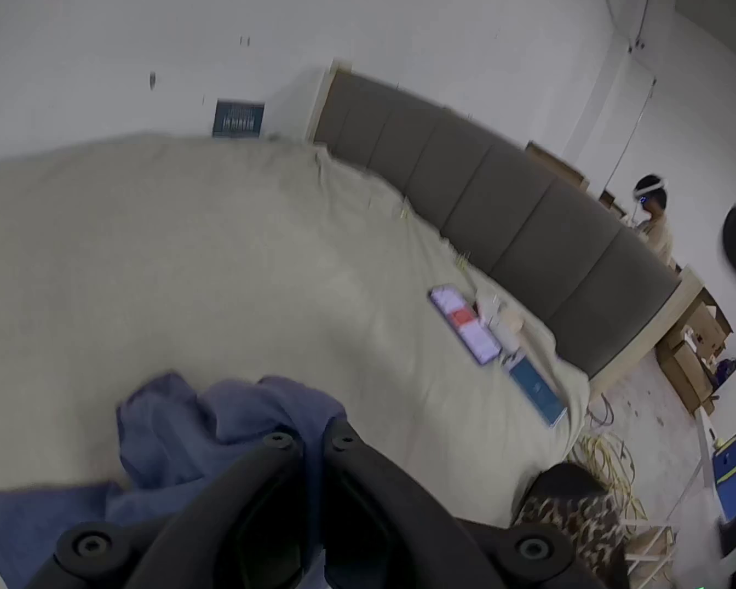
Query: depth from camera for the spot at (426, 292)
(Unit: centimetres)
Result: about 55.5 cm
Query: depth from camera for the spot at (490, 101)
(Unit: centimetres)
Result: about 169.0 cm
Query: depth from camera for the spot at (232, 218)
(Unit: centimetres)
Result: about 49.6 cm
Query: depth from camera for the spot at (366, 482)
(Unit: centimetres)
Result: about 7.1 cm
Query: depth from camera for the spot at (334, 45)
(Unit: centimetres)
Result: about 88.8 cm
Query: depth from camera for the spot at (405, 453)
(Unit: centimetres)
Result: about 32.7 cm
